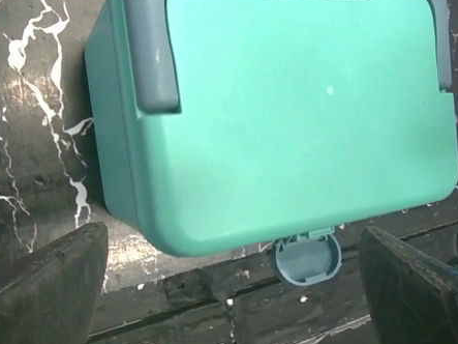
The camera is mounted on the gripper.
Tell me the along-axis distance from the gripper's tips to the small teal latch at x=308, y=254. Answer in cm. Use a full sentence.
Counting only the direction the gripper points, the small teal latch at x=308, y=254 is ahead of the jaw tips by 6.6 cm.
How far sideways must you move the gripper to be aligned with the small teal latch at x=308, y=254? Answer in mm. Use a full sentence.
The lateral move that lines the hand up with the small teal latch at x=308, y=254 is 48 mm to the right.
